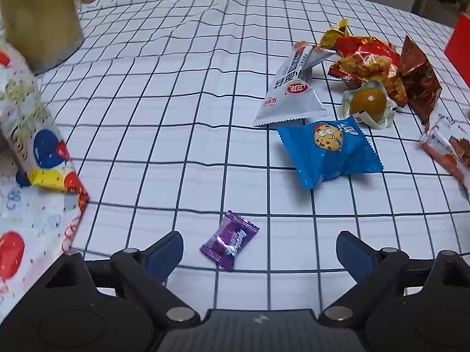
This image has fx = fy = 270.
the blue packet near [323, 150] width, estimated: 5 cm
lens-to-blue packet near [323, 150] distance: 21 cm
